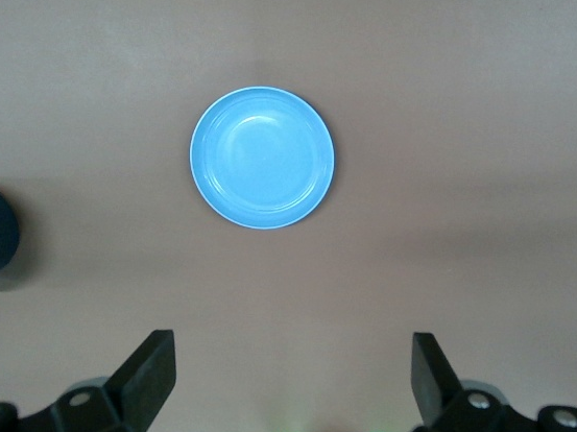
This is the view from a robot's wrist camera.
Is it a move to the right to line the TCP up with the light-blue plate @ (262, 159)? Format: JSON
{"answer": false}
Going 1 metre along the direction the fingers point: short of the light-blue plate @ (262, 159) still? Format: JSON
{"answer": false}
